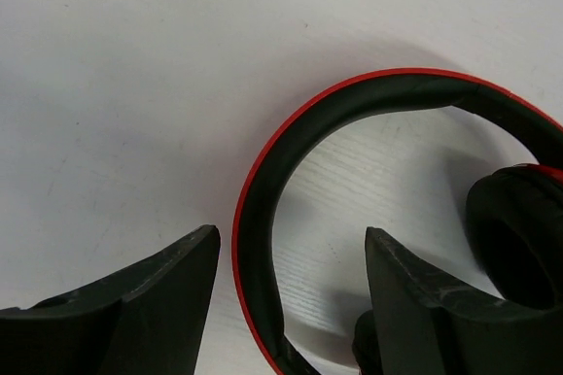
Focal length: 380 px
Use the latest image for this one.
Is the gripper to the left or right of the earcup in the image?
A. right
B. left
B. left
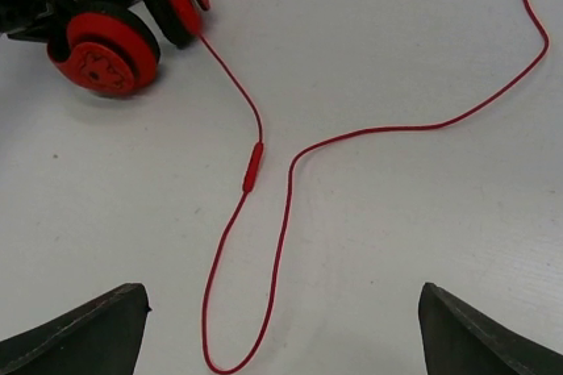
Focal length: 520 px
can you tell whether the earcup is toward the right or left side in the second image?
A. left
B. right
A. left
